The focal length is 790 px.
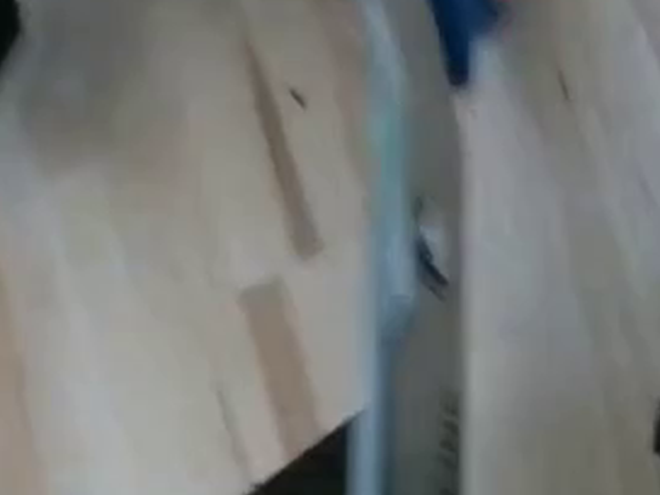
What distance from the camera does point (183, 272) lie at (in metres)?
0.166

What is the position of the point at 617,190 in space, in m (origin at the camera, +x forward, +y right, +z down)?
(0.121, 0.046, -0.009)

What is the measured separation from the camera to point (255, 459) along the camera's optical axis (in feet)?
0.503

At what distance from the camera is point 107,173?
17.9 cm

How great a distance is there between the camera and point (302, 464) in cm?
8.1

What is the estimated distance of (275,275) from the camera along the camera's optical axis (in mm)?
154

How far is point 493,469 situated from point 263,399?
4.8cm

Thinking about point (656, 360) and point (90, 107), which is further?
point (90, 107)

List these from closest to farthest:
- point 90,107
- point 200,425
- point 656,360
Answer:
point 656,360
point 200,425
point 90,107

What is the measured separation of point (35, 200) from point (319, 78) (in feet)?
0.251

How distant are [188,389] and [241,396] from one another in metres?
0.013

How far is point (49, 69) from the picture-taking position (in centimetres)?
19.2

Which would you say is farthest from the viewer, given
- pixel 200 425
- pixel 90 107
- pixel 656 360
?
pixel 90 107

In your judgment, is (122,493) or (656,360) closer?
(656,360)

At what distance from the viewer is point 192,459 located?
16.1 centimetres

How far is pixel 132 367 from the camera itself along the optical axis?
171 millimetres

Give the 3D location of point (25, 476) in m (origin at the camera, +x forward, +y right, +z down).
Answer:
(0.185, -0.066, 0.051)

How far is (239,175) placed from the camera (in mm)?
161

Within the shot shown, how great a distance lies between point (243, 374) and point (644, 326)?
0.077m

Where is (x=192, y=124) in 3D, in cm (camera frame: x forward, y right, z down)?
(16.8, -2.7, -2.5)

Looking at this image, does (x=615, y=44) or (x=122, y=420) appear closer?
(x=615, y=44)
